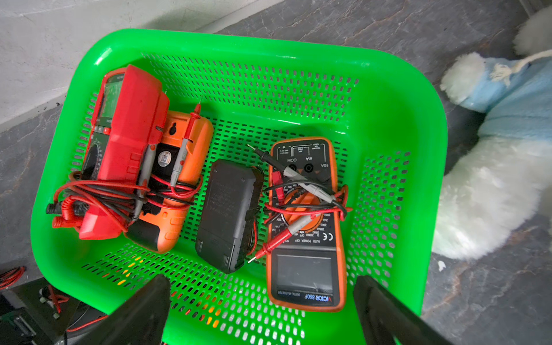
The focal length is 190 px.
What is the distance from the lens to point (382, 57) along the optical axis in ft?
0.525

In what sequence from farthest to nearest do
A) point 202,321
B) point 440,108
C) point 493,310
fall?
point 493,310 > point 202,321 > point 440,108

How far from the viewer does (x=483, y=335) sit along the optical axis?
206 mm

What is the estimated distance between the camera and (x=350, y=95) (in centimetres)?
19.6

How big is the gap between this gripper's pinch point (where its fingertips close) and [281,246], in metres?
0.116

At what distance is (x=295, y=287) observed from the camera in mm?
198

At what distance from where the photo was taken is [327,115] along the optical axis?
9.19 inches

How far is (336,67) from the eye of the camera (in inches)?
6.74

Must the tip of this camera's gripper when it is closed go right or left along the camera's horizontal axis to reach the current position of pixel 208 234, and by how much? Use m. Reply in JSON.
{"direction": "left", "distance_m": 0.070}

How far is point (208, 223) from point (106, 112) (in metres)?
0.154

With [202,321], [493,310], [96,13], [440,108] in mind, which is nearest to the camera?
[440,108]

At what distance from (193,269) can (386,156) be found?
0.249m

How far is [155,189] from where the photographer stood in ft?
0.767

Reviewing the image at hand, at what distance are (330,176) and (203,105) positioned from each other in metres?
0.201

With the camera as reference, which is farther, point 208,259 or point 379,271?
point 208,259

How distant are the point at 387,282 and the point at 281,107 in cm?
19.8

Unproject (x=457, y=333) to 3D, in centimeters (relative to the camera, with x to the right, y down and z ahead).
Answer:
(20.9, 16.3, 21.0)

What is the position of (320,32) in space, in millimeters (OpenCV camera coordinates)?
(77, -187, 276)

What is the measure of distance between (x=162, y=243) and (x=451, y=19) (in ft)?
1.459

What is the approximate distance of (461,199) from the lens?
0.549 ft

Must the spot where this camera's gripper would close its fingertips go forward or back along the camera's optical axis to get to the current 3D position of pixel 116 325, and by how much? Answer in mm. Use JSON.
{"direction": "back", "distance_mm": 33}

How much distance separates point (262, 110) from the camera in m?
0.259

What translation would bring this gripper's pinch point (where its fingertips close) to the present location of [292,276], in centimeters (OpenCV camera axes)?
(2.7, 5.0, 10.5)

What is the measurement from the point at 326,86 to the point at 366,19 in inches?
6.15

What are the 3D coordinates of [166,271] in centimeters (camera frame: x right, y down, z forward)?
(-11.9, 11.0, 23.0)

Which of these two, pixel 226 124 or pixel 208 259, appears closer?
pixel 208 259
